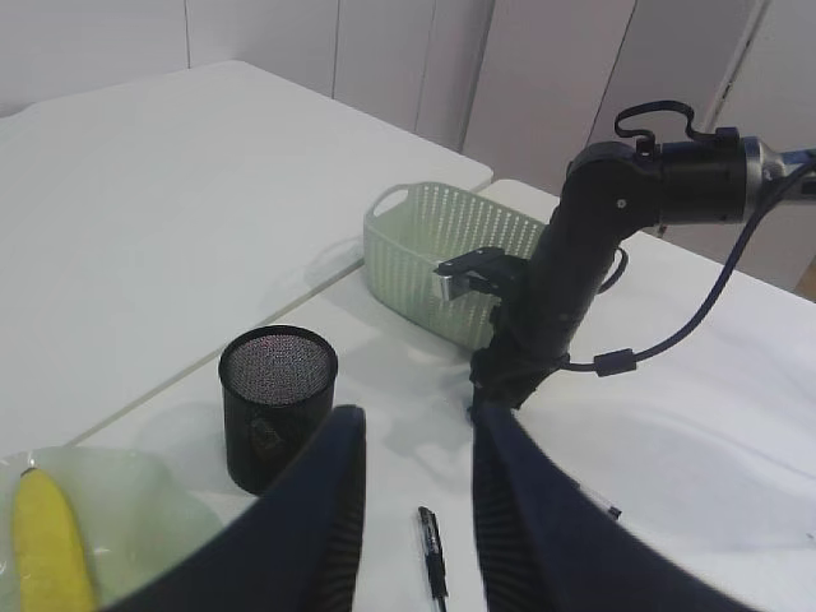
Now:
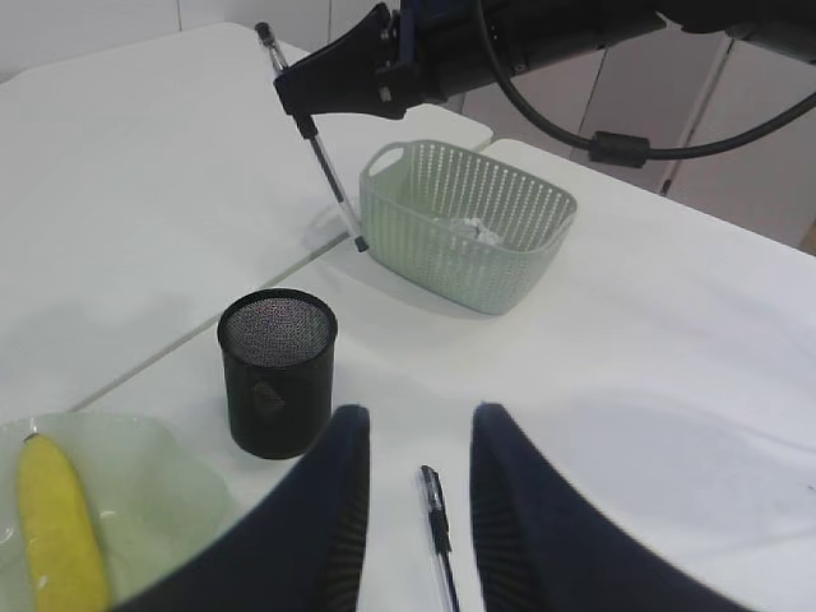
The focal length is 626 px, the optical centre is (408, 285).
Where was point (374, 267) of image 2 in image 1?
[376, 306]
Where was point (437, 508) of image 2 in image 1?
[434, 551]
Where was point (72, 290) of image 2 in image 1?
[74, 322]
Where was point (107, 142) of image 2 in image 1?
[116, 176]
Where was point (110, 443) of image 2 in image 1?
[106, 478]
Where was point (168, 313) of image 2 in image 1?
[170, 347]
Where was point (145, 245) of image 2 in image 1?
[150, 279]
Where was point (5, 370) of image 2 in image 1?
[5, 401]
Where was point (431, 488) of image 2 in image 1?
[428, 531]
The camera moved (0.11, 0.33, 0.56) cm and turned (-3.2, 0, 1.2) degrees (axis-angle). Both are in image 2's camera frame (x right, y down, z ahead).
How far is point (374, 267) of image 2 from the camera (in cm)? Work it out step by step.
Same point in image 1: (376, 306)
Lens distortion: small
With the camera's turn undone = (376, 306) rotated by (3.2, 0, -1.2) degrees = (376, 272)
Disparity in y = 272 − 267 = 5 px, too small to triangulate
Depth by eye ≈ 68.0 cm
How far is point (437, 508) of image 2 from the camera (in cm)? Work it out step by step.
Same point in image 1: (434, 551)
Lens distortion: small
With the camera's turn undone = (434, 551) rotated by (3.2, 0, -1.2) degrees = (439, 510)
Disparity in x = 439 − 437 = 2 px, too small to triangulate
Depth by eye ≈ 45.6 cm
